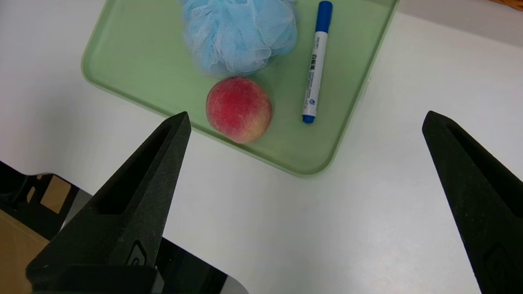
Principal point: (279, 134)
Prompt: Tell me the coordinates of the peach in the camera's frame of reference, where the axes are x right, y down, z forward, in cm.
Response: (-4.2, -3.3, 31.4)

